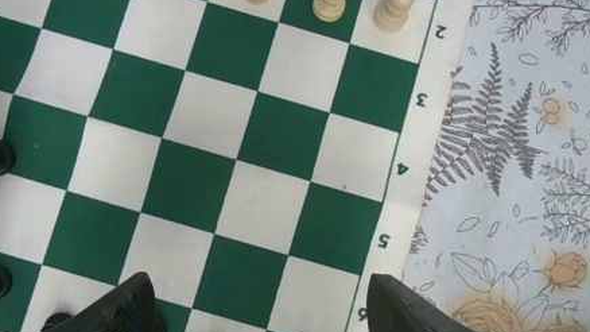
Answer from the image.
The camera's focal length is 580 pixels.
Is the board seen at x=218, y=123 right of the gripper or left of it? Use a full sentence. The lateral correction needed for the board is to the left.
How far should I advance the hand so its fingertips are level with the board? Use a full sentence. Measured along the approach axis, the fingertips are short of the board by 13.6 centimeters.
